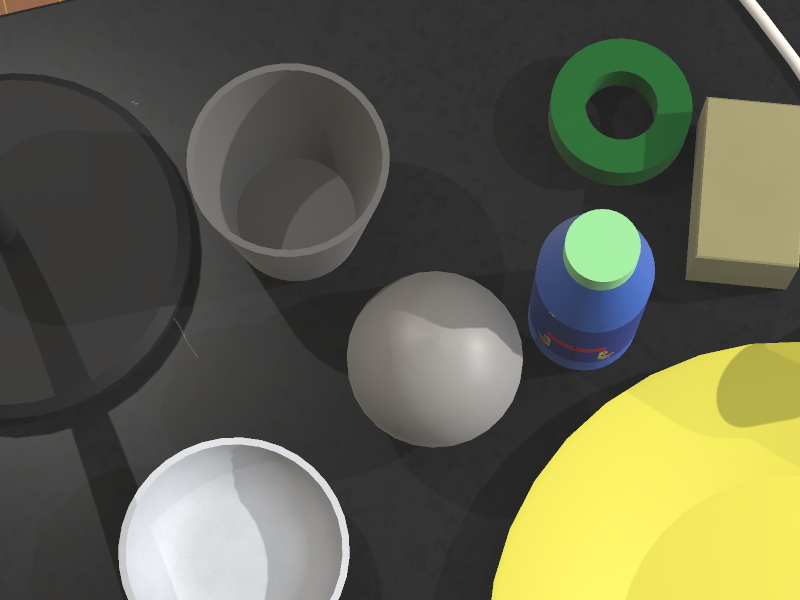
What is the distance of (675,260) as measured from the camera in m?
1.110

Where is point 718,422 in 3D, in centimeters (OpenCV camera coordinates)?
(13.7, 5.3, 108.0)

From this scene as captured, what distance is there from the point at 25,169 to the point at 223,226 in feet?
0.402

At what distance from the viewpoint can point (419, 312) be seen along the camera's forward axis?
3.380 ft

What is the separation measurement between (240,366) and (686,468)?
0.199 meters

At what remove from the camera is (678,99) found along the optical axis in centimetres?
110.9

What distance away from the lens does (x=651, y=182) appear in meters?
1.119

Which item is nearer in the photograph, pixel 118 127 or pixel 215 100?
pixel 215 100

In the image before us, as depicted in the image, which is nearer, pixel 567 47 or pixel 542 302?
pixel 542 302

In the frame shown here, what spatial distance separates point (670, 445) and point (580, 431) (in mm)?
40

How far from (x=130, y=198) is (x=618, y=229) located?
0.756 feet

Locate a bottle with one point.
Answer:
[590,289]

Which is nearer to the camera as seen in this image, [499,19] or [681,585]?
[681,585]

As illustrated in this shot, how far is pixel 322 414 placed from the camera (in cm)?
109.3

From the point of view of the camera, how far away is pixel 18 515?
108.2 cm

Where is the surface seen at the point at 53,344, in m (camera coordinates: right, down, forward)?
(-0.149, 0.019, 1.082)

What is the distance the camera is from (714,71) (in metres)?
1.133

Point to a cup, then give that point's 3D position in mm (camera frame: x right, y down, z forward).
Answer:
(289, 167), at (-49, -59, 1117)

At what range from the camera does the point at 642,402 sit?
3.530 ft
